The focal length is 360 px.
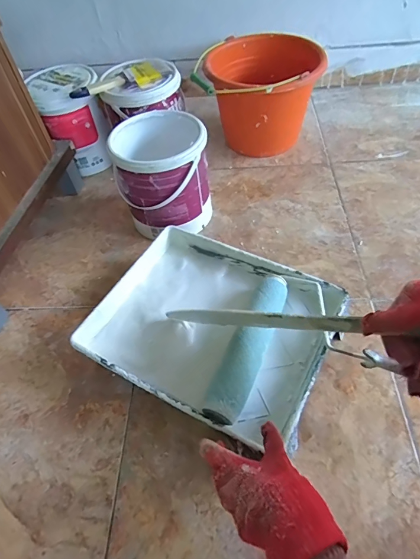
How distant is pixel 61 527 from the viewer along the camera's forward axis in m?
0.469

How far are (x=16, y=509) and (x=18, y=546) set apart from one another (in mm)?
44

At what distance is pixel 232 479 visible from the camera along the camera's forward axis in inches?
15.08

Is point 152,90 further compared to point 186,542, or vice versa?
point 152,90

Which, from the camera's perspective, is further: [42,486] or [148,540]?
[42,486]

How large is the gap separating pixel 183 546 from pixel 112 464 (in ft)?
0.461

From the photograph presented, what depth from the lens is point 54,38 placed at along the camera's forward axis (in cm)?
101.7

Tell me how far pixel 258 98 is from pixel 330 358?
0.550 metres

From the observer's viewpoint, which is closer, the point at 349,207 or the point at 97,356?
the point at 97,356

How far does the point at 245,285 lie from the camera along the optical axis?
635 mm

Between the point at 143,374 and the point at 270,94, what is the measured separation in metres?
0.613

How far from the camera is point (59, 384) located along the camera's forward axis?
0.592m

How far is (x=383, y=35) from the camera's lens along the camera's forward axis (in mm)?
1001

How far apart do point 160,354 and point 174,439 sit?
12.5 cm

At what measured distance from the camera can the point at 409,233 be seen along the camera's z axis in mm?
725

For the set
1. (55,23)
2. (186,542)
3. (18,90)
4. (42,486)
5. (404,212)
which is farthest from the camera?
(55,23)

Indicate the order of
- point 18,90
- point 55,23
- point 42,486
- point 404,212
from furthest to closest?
point 55,23
point 404,212
point 18,90
point 42,486

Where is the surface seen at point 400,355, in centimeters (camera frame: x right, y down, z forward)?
(20.0, 8.0, 38.3)

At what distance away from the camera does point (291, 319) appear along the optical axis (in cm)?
45.4

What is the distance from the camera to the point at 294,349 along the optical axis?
0.555 m

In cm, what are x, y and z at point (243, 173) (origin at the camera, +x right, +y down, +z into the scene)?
(8.3, -26.2, 89.8)

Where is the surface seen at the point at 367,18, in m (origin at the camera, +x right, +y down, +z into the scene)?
(0.417, -0.696, 0.967)

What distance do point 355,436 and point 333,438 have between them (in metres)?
0.030
